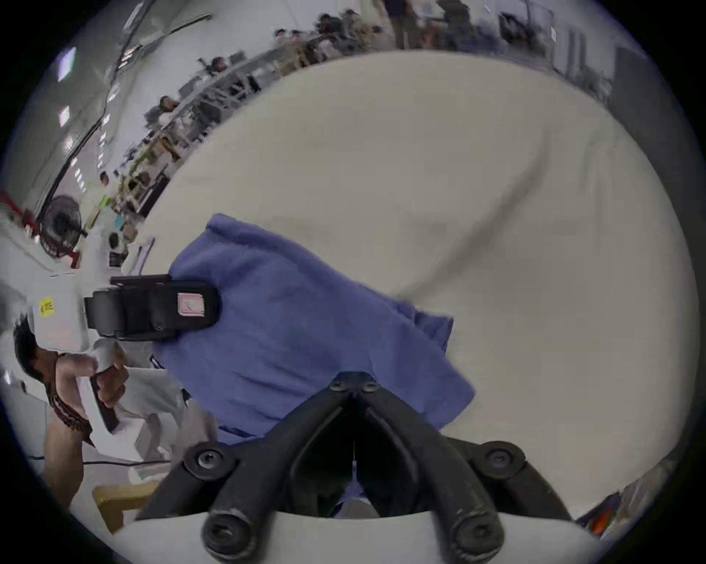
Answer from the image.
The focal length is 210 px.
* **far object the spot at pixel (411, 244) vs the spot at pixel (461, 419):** the spot at pixel (411, 244)
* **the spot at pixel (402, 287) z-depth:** 189 millimetres
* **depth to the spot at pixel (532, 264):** 160 millimetres
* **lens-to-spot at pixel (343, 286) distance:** 192 millimetres
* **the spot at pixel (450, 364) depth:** 151 millimetres
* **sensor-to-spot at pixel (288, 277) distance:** 200 millimetres
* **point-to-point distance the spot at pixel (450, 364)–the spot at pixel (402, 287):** 81 millimetres
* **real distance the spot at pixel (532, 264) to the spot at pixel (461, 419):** 164 millimetres
